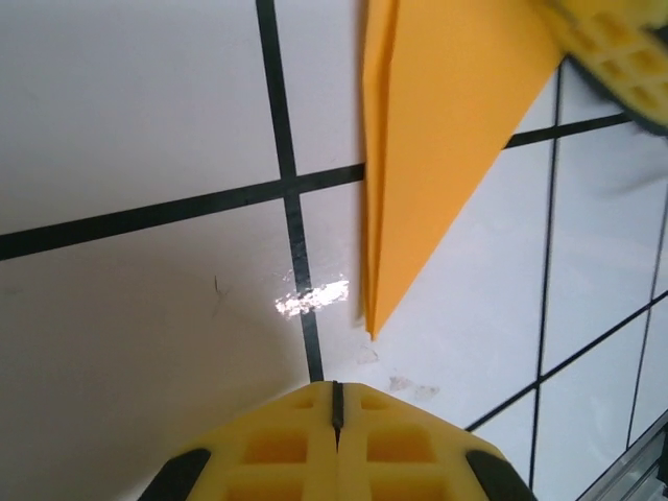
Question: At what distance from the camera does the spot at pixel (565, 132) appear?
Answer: About 0.141 m from the camera.

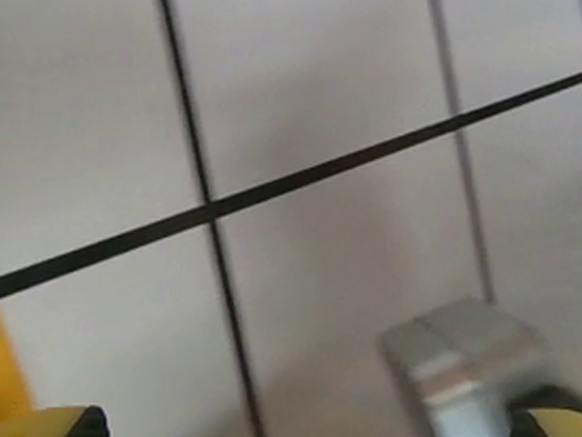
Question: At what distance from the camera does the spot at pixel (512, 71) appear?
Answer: About 0.279 m from the camera.

